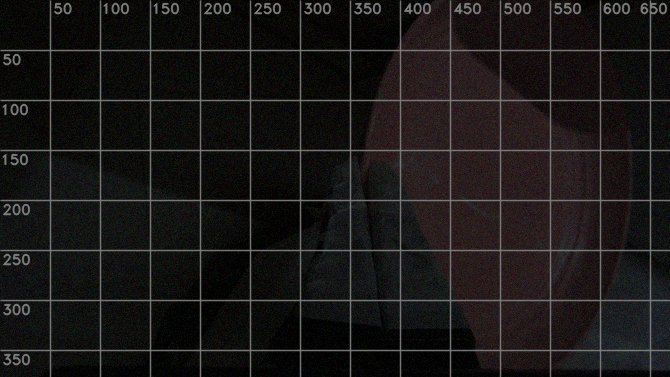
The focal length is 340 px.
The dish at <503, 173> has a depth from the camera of 182 mm.
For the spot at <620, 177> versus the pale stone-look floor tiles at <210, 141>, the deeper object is the pale stone-look floor tiles at <210, 141>.
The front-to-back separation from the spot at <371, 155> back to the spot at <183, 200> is 475 mm.
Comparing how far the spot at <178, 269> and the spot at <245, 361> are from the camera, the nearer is the spot at <245, 361>.
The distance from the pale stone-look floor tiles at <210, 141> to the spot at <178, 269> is 240 mm.
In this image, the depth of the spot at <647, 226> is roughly 876 mm.
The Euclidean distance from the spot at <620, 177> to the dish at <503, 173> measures 71 mm.
